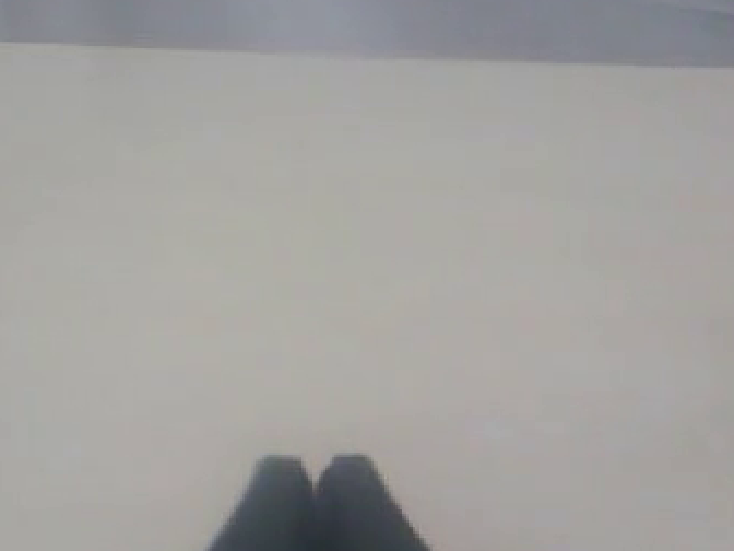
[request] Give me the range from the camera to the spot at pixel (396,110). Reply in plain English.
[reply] Roughly 61.3 cm.
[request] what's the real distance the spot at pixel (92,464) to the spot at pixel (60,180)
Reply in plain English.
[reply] Best guess: 20.9 cm.
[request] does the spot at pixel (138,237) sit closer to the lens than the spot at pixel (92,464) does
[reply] nope
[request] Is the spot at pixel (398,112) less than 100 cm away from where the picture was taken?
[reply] yep
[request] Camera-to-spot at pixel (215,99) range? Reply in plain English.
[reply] I'd estimate 62.2 cm.
